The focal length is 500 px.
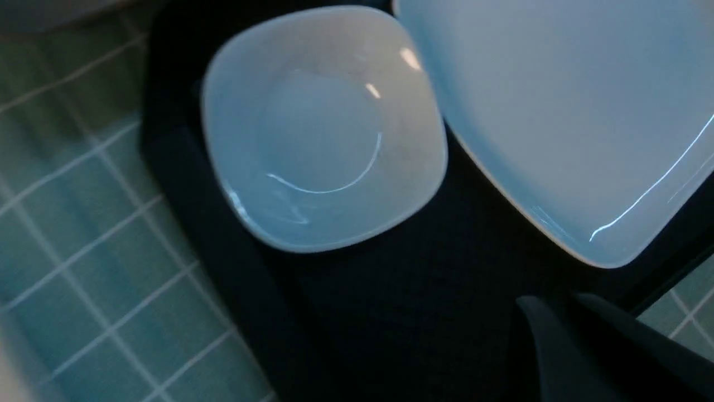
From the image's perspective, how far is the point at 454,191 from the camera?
0.989 feet

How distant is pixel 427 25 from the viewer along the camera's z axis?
11.55 inches

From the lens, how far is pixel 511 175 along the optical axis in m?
0.301

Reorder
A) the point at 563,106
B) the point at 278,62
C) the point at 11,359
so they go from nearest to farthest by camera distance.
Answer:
the point at 11,359, the point at 278,62, the point at 563,106

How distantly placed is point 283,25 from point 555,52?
6.99 inches

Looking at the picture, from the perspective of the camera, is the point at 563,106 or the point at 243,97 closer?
the point at 243,97

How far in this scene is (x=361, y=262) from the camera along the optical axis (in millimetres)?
286

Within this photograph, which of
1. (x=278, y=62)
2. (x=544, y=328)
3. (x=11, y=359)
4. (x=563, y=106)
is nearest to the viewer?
(x=544, y=328)

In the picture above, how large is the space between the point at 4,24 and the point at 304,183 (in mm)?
144

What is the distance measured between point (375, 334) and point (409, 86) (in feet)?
0.462

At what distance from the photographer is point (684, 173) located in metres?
0.342

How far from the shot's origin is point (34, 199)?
24.6 cm

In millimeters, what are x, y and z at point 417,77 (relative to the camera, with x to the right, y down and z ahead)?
(32, -72, 279)

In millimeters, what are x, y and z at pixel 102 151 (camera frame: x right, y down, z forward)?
(-129, -28, 255)

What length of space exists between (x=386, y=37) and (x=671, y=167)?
0.216 m

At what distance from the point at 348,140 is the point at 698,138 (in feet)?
0.818

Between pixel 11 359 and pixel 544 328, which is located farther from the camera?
pixel 11 359

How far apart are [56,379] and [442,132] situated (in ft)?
0.756

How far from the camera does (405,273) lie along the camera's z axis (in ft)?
0.960

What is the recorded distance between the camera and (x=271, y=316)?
0.246 meters

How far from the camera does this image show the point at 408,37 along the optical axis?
27.6cm

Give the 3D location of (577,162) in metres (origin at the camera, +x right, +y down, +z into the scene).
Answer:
(0.138, -0.029, 0.320)
